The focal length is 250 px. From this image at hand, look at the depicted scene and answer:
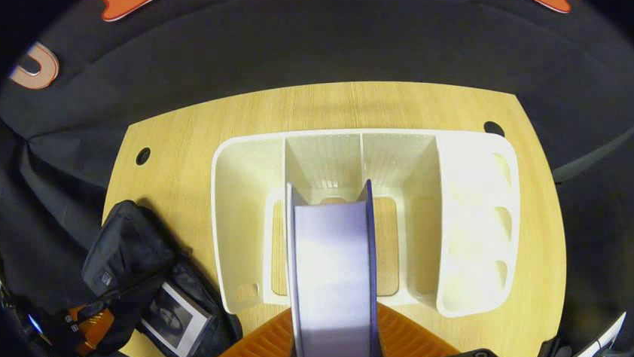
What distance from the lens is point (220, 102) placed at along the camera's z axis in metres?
0.528

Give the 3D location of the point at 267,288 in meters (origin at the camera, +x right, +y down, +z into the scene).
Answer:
(-0.084, 0.205, 0.355)

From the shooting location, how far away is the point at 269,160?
0.955 ft

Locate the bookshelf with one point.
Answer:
[422,190]

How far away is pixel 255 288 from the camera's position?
1.120ft

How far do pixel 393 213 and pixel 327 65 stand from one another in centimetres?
33.3

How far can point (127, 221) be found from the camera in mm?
377

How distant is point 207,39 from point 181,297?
512mm

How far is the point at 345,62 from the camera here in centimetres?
40.6

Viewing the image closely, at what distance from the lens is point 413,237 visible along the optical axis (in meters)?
0.318

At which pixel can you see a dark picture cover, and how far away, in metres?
[175, 318], 0.328 metres

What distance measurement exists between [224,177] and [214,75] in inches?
11.83

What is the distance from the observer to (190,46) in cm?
30.9

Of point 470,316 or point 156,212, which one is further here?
point 156,212

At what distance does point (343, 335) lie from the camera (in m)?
0.085

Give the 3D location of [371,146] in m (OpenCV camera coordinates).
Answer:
(0.057, -0.039, 0.248)

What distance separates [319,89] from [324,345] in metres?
0.513

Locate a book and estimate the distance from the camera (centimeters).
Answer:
(332, 305), 9.2 centimeters

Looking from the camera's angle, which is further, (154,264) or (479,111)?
(479,111)

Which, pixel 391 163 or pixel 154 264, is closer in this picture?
pixel 391 163
